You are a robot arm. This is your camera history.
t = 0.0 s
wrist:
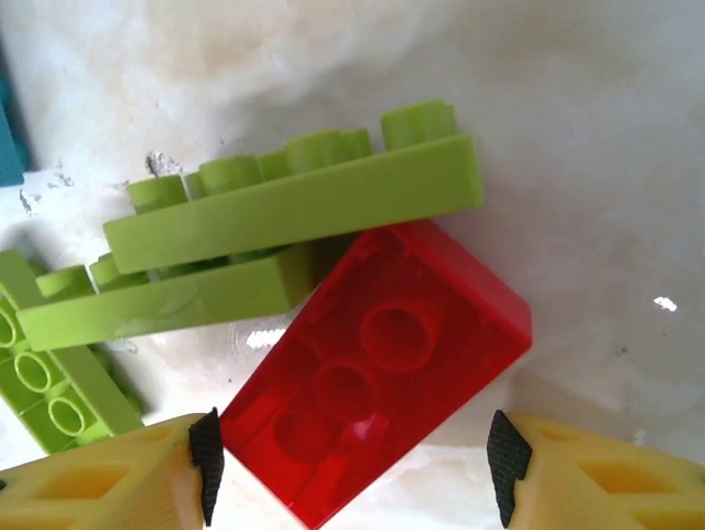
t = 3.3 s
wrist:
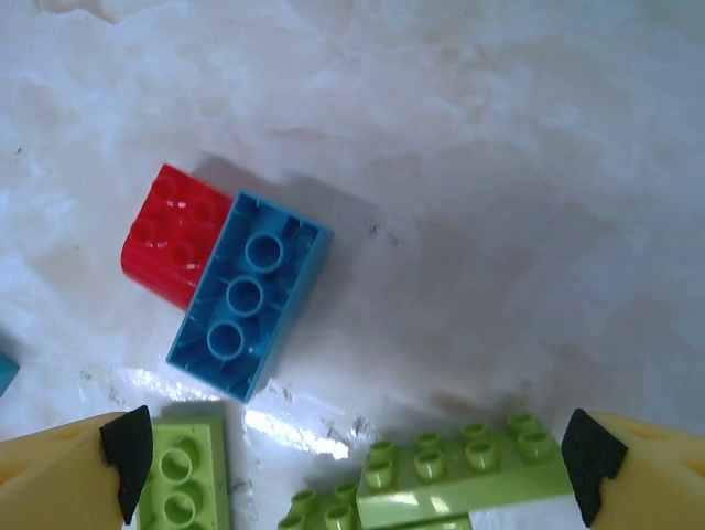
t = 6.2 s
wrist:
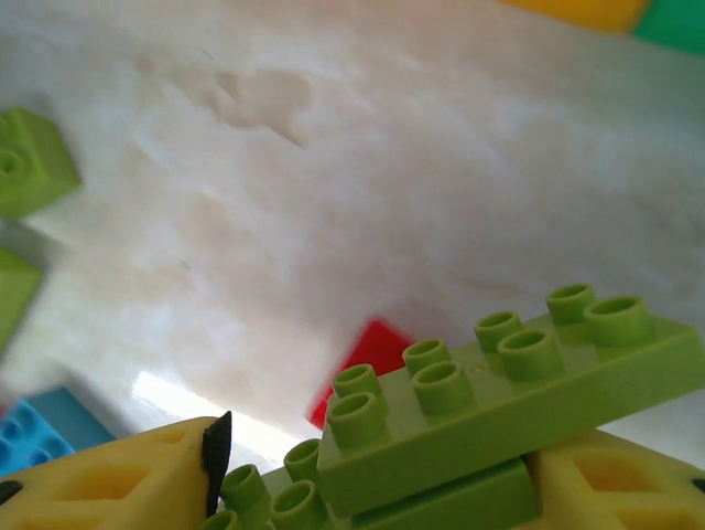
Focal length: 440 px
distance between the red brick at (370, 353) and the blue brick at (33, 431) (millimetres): 131
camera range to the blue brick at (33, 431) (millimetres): 161
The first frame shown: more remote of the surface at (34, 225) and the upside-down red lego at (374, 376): surface at (34, 225)
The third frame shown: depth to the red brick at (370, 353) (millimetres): 145
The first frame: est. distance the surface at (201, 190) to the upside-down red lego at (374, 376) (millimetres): 45
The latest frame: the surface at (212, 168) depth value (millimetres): 171
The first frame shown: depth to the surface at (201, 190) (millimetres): 75
